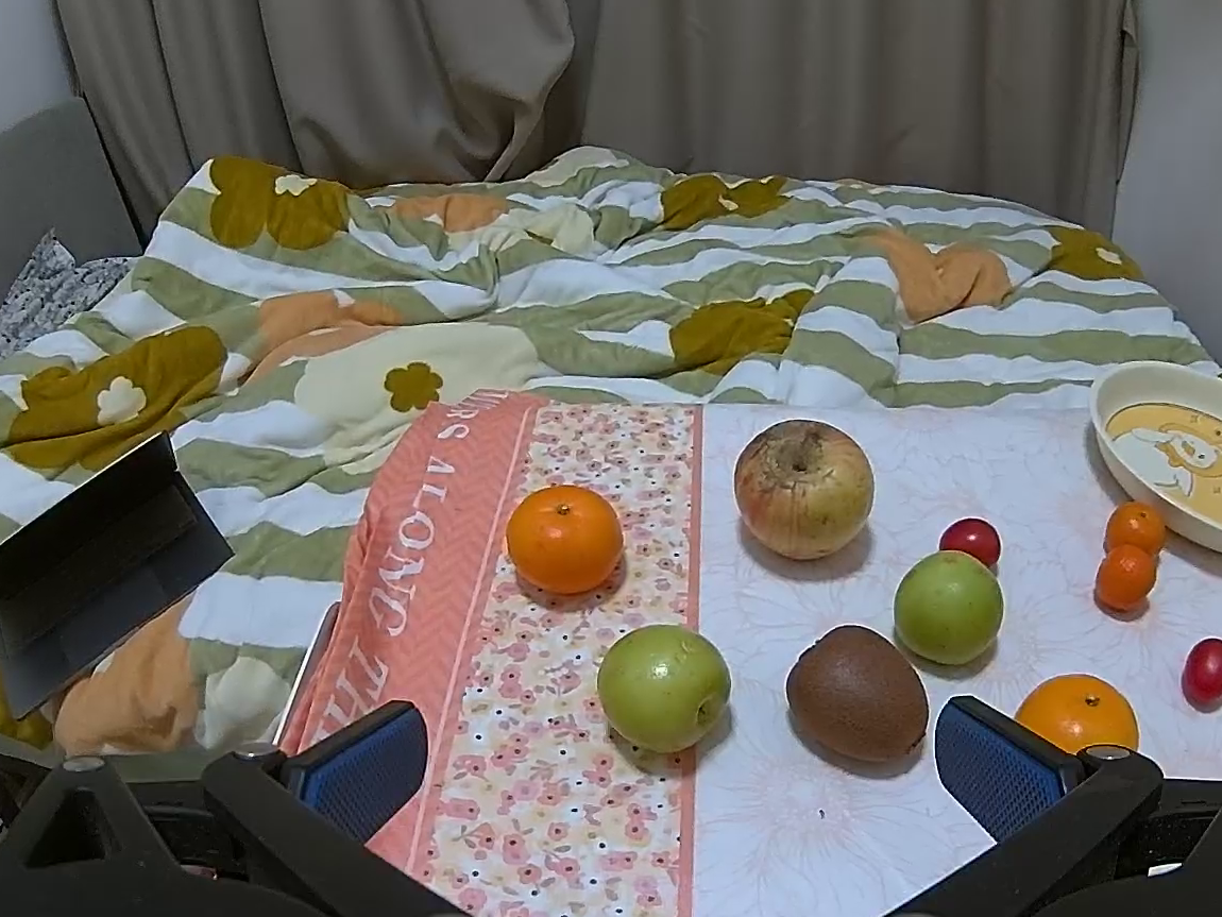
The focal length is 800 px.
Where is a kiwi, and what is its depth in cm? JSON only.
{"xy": [855, 695], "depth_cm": 31.6}
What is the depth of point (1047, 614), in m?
0.390
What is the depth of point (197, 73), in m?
1.166
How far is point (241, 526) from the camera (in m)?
0.732
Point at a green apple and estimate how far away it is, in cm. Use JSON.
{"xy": [661, 676], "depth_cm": 31.5}
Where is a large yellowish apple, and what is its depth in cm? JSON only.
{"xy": [802, 479], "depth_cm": 38.7}
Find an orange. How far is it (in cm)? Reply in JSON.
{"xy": [561, 531], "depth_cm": 38.3}
